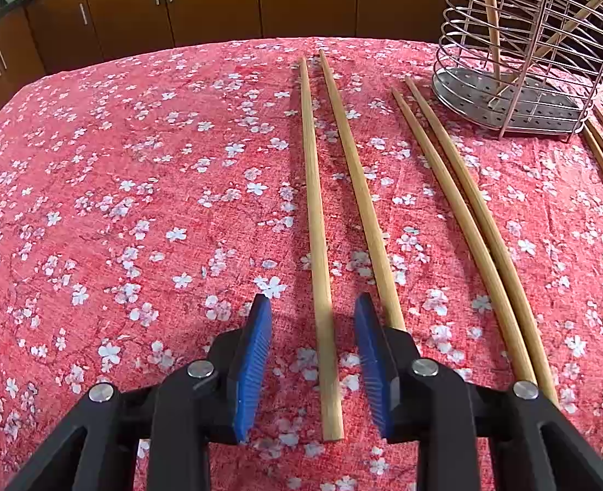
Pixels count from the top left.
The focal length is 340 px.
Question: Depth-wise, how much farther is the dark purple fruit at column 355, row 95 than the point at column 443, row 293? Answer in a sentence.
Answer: This photo doesn't show any dark purple fruit.

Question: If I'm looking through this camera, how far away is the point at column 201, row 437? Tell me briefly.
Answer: Roughly 60 mm.

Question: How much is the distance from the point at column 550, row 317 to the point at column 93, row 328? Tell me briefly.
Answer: Around 206 mm, point to point.

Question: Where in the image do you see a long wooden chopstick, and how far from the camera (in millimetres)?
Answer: column 316, row 204, 158 mm

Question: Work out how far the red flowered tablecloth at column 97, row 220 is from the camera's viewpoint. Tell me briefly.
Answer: Estimated at 164 mm.

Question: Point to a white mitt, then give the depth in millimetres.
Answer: There isn't a white mitt in this view.

